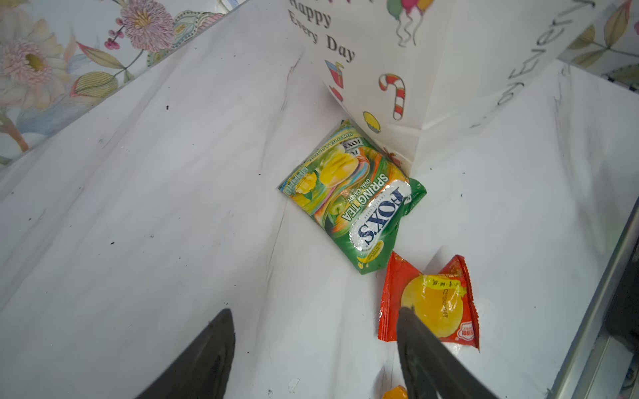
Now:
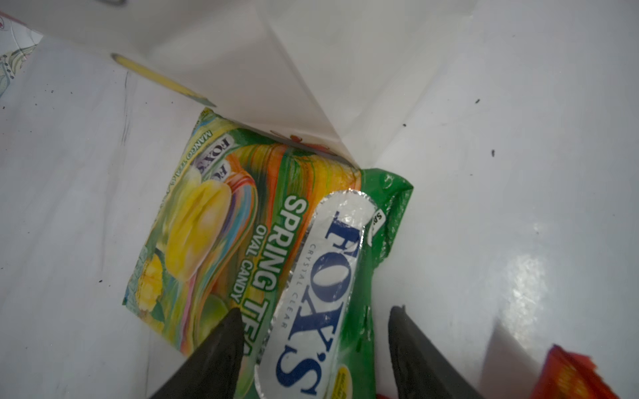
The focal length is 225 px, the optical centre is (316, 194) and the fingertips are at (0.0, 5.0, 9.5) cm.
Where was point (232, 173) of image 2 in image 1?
[360, 155]
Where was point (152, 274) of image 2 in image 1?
[310, 179]
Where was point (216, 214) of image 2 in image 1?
[350, 168]
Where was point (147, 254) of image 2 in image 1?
[308, 171]
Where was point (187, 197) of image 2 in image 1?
[336, 155]
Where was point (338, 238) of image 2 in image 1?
[394, 197]
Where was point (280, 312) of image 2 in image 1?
[364, 212]
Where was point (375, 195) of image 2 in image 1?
[412, 188]
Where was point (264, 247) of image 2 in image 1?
[367, 187]
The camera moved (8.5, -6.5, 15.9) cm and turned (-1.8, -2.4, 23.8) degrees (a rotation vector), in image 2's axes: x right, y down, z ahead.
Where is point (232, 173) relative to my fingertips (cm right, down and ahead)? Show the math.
Match in image 1: (360, 155)
Lens distortion: small
With the camera's turn undone = (360, 155) rotated by (1.8, 2.4, -23.8) degrees = (349, 131)
Shift in x = 349 − 232 = 117 px
Pixels from centre = 349 − 316 = 33 px
Depth = (focal length × move right − pixels from centre × move ahead) / shift = (225 × 8.5 − 33 × 15.9) / 117 = (1912.5 − 524.7) / 117 = 1387.8 / 117 = 11.9 cm
Right of the camera = (x − centre x) × depth / focal length = (232 − 316) × 11.9 / 225 = -4.4 cm
Down from the camera = (y − centre y) × depth / focal length = (173 − 194) × 11.9 / 225 = -1.1 cm
Offset = (right, down, depth) − fingertips = (-4.4, -1.1, 11.9) − (0.0, 5.0, 9.5) = (-4.4, -6.1, 2.4) cm
Between the fingers? no
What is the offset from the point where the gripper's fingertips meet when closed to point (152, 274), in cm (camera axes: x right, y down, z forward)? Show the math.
Match in image 1: (310, 179)
Lens distortion: small
With the camera's turn undone = (310, 179) rotated by (1.8, 2.4, -23.8) degrees = (312, 174)
Shift in x = 312 − 152 = 160 px
Pixels from centre = 312 − 316 = -4 px
Depth = (focal length × move right − pixels from centre × move ahead) / shift = (225 × 8.5 − (-4) × 15.9) / 160 = (1912.5 − (-63.6)) / 160 = 1976.1 / 160 = 12.4 cm
Right of the camera ≈ -9.1 cm
Down from the camera ≈ 4.1 cm
Offset = (right, down, depth) − fingertips = (-9.1, 4.1, 12.4) − (0.0, 5.0, 9.5) = (-9.1, -0.9, 2.9) cm
Between the fingers? no
